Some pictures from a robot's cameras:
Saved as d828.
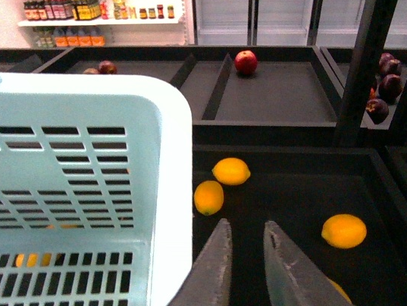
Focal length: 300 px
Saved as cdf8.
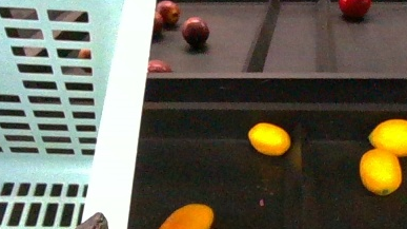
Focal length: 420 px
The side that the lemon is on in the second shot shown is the right.
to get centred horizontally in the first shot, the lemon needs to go left.
